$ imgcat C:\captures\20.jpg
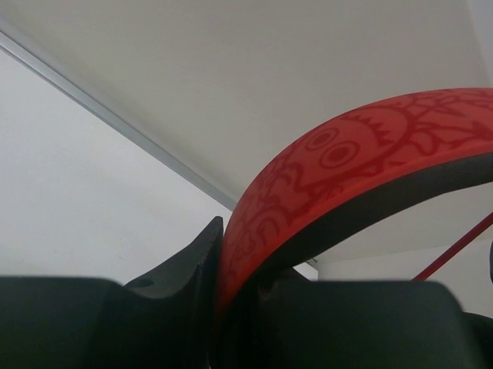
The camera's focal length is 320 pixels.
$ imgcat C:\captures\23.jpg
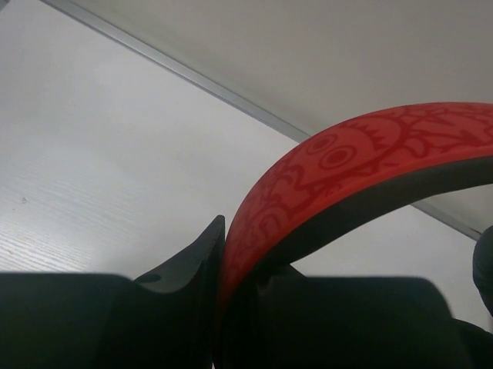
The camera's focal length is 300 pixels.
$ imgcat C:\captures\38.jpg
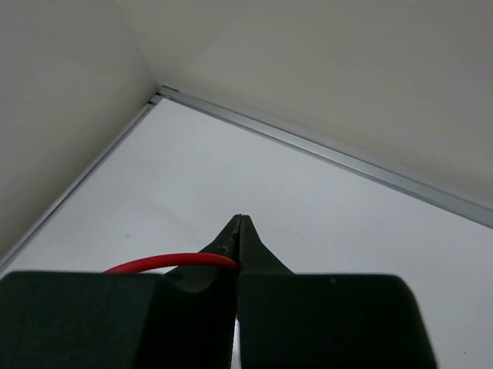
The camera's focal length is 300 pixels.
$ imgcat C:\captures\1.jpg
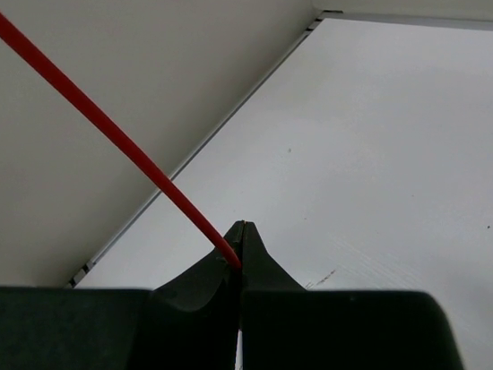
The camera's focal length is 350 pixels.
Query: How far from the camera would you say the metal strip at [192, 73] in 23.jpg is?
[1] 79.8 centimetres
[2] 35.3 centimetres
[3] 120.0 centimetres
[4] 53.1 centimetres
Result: [4]
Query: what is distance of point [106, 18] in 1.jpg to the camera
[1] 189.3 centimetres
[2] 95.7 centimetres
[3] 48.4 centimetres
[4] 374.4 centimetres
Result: [3]
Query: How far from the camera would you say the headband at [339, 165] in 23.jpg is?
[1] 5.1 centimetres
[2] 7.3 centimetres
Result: [2]
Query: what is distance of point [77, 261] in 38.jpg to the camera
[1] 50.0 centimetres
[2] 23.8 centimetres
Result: [1]
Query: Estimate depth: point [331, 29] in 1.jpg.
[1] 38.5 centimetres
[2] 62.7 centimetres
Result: [2]
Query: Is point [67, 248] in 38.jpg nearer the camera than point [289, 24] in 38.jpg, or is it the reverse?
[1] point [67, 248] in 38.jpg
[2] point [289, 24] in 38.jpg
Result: [2]
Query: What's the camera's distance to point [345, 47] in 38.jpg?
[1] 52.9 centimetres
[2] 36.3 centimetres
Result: [2]
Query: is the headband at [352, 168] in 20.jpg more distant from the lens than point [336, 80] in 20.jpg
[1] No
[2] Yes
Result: [1]
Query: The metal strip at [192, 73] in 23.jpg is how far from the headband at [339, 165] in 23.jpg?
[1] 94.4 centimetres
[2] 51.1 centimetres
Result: [2]
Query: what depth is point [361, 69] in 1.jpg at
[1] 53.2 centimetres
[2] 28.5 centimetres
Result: [1]
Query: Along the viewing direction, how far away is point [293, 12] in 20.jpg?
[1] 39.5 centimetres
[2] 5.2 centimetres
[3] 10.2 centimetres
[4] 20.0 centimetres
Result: [1]
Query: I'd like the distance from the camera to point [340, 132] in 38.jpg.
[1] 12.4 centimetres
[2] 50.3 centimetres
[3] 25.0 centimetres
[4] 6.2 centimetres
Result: [2]
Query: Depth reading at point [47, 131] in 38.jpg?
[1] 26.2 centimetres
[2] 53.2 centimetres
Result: [2]
